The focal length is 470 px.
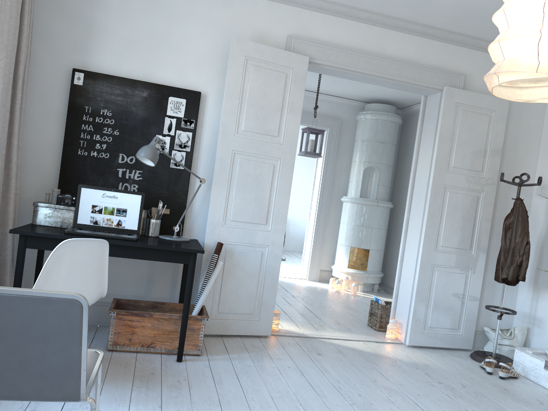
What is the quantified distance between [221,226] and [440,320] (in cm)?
219

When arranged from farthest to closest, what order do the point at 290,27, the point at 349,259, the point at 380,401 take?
the point at 349,259 > the point at 290,27 > the point at 380,401

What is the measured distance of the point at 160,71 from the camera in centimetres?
370

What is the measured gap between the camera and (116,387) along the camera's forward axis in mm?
2628

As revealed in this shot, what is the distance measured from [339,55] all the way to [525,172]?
215 cm

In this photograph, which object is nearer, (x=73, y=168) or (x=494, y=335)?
(x=73, y=168)

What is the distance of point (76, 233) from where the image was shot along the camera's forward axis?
2970mm

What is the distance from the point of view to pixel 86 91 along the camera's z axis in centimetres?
353

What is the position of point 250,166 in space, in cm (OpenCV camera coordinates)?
(-19, -38, 377)

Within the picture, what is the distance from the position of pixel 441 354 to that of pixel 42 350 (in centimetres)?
363

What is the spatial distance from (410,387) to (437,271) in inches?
52.3

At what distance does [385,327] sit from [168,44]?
10.8 feet

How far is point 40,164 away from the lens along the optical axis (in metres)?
3.54

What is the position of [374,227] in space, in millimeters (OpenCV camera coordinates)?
(1447, 194, 6806)

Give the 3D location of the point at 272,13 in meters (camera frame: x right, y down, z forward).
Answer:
(-0.01, -1.64, 3.87)

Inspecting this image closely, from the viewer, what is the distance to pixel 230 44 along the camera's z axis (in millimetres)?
3648

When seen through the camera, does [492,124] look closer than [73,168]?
No

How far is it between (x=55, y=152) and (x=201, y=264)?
138cm

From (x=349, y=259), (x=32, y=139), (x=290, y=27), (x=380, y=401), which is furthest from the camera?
(x=349, y=259)

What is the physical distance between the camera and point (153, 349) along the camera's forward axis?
10.6 feet

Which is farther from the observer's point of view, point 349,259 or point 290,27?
point 349,259

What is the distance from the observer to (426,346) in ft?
14.3

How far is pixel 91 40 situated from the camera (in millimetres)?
3571
